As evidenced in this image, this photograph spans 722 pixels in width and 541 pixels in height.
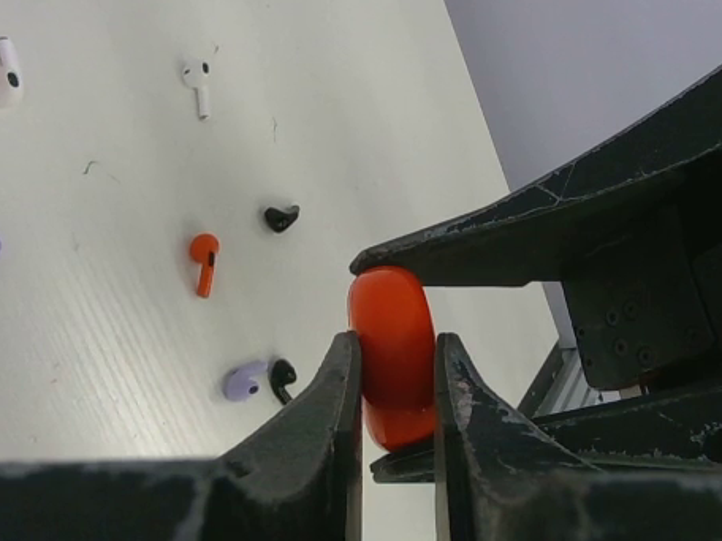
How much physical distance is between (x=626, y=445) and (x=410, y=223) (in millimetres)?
388

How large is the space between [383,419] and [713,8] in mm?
658

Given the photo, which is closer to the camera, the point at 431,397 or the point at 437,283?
the point at 431,397

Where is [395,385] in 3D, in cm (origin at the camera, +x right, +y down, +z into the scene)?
(0.8, 2.6, 14.2)

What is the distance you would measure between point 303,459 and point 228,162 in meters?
0.30

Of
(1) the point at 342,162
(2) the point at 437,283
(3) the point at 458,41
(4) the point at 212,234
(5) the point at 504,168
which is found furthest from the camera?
(5) the point at 504,168

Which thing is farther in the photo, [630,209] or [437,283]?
[437,283]

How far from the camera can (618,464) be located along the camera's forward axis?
0.13 m

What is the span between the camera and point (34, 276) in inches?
10.15

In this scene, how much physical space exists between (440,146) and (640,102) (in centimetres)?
25.7

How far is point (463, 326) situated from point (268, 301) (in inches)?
9.28

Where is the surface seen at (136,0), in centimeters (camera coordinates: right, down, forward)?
(-11.7, -14.2, 33.1)

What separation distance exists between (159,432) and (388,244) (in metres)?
0.17

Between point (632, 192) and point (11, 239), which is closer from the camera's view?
point (632, 192)

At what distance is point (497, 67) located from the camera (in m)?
0.73

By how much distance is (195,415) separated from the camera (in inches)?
11.97

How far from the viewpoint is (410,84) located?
1.863 feet

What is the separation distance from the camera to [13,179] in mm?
260

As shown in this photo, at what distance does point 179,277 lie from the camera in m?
0.32

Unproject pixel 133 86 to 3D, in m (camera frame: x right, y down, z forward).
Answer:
(-0.113, -0.093, 0.318)

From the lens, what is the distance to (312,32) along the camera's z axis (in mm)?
457

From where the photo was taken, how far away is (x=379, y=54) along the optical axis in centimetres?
53.2

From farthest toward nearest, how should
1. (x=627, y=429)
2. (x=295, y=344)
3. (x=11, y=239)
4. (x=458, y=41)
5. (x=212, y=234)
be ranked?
1. (x=458, y=41)
2. (x=295, y=344)
3. (x=212, y=234)
4. (x=11, y=239)
5. (x=627, y=429)
